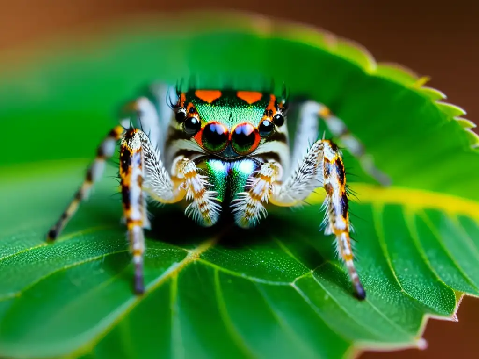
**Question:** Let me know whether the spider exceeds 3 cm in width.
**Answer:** No.

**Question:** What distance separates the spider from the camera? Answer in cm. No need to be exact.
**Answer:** 3 cm.

